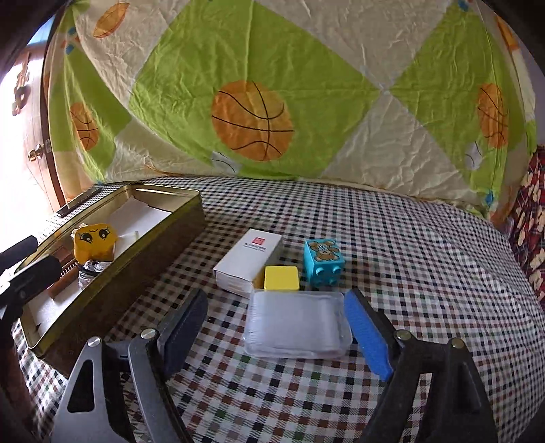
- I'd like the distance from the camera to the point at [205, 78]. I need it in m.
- That's 0.294 m.
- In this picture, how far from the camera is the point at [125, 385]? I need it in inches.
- Roughly 4.0 in from the viewpoint.
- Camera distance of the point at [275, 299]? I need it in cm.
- It's roughly 16.1 cm from the lens.
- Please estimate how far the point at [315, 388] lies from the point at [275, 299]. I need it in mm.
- 79 mm or so.
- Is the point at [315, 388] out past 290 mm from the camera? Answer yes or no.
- no
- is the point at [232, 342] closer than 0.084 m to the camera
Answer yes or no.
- no
